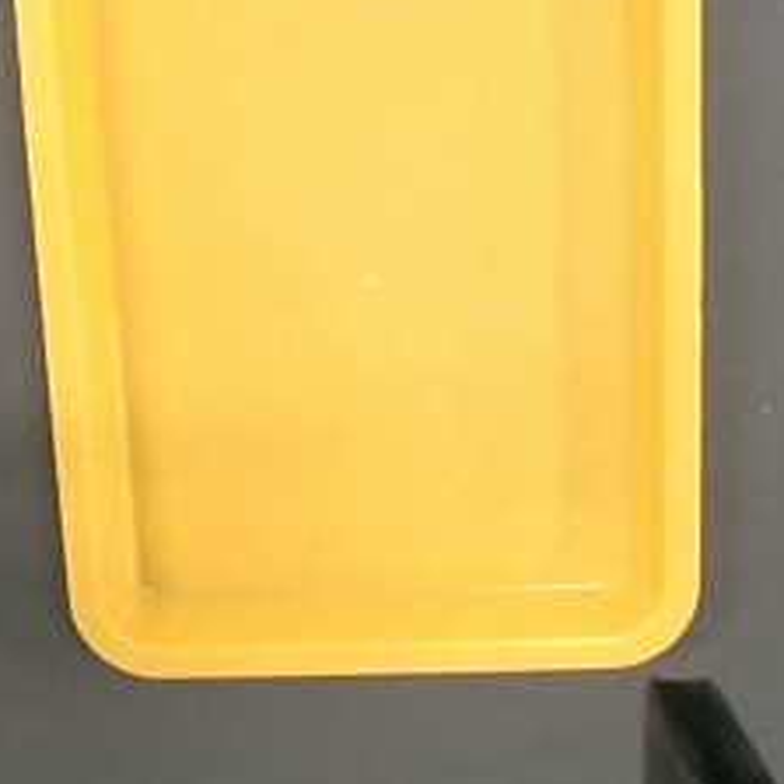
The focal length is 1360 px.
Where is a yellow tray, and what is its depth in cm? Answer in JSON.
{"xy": [365, 113], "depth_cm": 55.9}
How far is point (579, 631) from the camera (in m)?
0.575
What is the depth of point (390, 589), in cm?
59.9
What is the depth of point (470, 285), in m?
0.571
